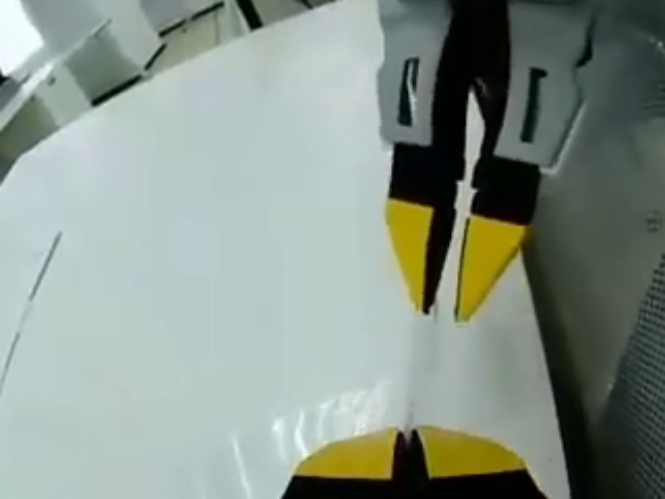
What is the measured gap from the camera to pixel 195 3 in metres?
4.046

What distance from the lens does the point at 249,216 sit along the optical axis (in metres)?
0.393

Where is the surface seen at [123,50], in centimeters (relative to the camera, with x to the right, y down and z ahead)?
(-205.2, -181.6, 352.1)

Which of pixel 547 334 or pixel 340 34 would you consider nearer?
pixel 547 334

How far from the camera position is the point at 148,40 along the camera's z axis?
384.9cm

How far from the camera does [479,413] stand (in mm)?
214

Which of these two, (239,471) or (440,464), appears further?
(239,471)

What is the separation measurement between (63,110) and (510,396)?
3244 mm

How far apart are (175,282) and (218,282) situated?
54 millimetres

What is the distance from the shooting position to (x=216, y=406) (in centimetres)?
28.2

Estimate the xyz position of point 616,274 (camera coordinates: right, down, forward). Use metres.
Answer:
(0.166, 0.017, 0.220)

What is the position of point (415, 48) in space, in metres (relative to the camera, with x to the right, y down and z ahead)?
(0.030, -0.077, 0.153)

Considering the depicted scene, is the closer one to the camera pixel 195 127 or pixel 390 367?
pixel 390 367

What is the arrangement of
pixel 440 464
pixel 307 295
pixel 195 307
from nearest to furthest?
pixel 440 464 → pixel 307 295 → pixel 195 307

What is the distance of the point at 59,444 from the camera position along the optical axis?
1.041 feet

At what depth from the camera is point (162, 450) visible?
27.6cm

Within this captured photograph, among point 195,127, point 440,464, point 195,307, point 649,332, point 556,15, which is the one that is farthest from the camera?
point 195,127

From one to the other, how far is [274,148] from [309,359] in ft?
0.817

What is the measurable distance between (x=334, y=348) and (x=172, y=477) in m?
0.149

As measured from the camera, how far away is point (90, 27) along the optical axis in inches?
131.14

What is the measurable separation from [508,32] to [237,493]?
0.280 meters

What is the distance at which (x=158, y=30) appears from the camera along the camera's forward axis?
4.222m

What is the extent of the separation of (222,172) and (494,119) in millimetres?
360
